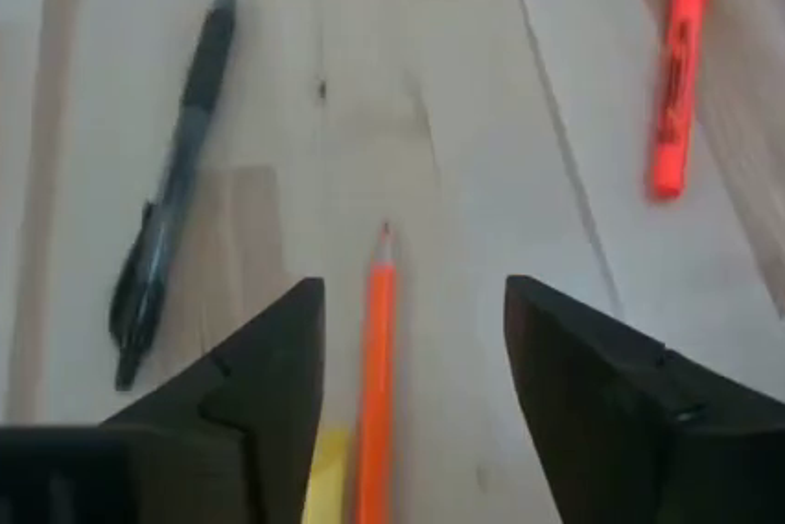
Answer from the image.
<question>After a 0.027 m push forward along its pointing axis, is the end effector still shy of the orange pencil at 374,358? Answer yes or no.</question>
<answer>yes</answer>
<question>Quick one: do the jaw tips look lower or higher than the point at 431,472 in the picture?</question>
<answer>higher</answer>
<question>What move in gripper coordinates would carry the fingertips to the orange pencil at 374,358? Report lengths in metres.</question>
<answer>left 0.005 m / down 0.046 m / forward 0.046 m</answer>
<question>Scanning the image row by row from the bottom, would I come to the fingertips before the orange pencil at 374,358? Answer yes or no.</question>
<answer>no</answer>
